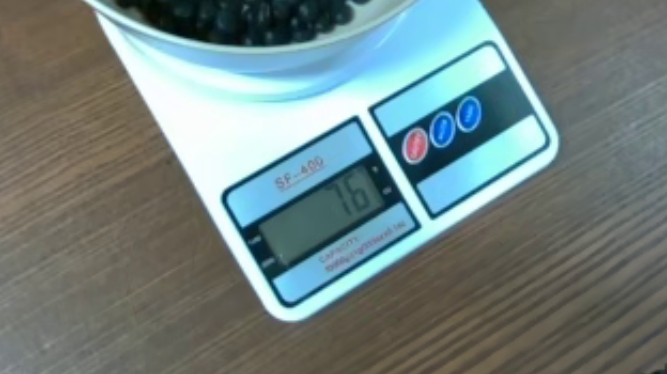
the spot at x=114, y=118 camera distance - 306 millimetres
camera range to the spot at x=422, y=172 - 301 millimetres
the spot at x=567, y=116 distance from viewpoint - 335 millimetres
